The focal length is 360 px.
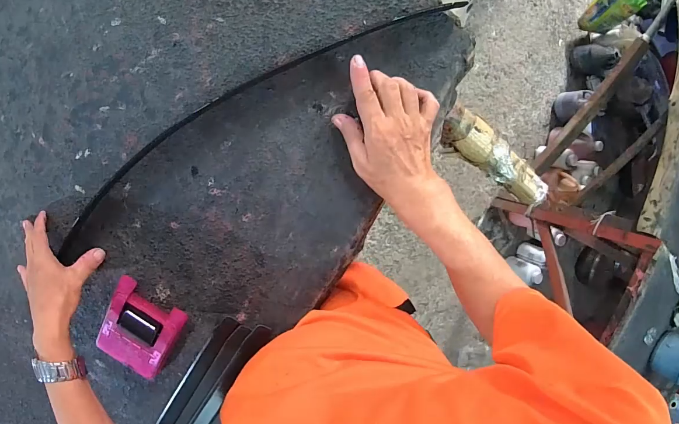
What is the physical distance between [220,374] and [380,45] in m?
0.470

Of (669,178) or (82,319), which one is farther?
(669,178)

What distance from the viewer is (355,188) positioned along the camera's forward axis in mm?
422

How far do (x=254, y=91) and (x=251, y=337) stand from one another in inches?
11.87

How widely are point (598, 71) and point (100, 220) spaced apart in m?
1.814

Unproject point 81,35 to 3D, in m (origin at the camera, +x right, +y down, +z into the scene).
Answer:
(-0.327, -0.211, 0.323)

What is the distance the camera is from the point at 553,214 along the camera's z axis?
1100 mm

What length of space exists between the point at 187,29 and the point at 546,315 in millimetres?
481

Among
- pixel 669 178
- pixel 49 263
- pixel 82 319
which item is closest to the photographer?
pixel 49 263

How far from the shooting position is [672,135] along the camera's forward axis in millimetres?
676

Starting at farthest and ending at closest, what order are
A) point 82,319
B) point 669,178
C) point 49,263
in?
1. point 669,178
2. point 82,319
3. point 49,263

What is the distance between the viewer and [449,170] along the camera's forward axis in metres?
1.327

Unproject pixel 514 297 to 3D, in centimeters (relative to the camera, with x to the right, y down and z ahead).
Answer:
(18.0, 9.2, 33.7)

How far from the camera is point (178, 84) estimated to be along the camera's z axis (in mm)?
361

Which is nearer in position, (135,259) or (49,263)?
(49,263)

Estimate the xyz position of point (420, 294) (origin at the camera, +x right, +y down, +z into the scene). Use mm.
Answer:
(324, 339, 1415)

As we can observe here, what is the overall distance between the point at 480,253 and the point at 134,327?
41.3cm

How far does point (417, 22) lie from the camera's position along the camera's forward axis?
394 millimetres

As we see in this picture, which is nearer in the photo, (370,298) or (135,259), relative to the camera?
(135,259)

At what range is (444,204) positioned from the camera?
375mm

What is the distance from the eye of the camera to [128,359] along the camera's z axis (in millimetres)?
377

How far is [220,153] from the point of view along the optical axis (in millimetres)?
387

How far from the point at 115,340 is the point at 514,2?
5.692 feet
